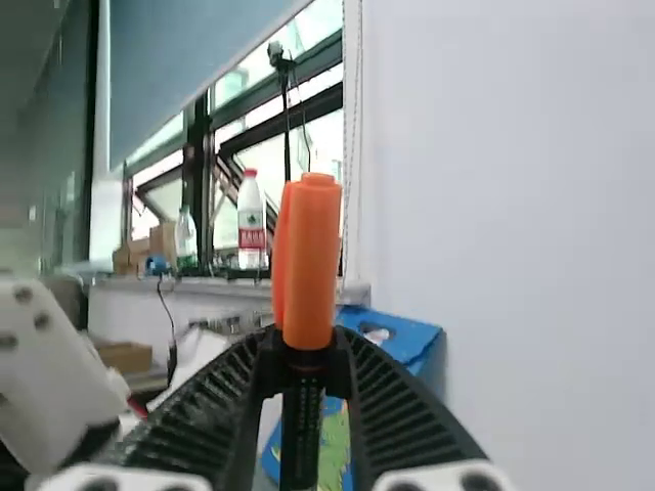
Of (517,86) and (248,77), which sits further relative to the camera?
(248,77)

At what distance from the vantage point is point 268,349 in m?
0.115

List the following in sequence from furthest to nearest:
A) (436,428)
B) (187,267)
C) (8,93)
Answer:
(8,93) > (187,267) > (436,428)

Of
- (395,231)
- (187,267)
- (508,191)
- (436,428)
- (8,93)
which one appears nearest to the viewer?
(436,428)

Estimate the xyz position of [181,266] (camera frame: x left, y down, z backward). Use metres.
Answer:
(0.487, 0.064, -1.443)

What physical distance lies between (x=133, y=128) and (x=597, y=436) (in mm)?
1803

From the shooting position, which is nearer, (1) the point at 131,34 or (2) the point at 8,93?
(1) the point at 131,34

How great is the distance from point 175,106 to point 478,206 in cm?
118.9

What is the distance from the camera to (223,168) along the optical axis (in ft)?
5.227

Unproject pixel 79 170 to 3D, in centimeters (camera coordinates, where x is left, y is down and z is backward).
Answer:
(139.0, -40.7, -249.5)

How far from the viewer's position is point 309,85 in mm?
1196

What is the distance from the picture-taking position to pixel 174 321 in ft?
4.080

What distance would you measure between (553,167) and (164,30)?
149.2 cm

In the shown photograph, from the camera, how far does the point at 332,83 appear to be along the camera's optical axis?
3.693 ft

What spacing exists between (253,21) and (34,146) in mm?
2084

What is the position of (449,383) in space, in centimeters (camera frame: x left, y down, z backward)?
(-13.6, 16.7, -56.2)

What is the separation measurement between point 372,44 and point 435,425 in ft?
2.346

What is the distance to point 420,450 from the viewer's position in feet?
0.269

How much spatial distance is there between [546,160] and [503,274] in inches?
5.17

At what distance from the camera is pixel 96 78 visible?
2.435m

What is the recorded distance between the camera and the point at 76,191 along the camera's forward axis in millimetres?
2496

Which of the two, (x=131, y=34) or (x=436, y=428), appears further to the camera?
(x=131, y=34)

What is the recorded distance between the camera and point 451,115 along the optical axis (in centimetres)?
59.1
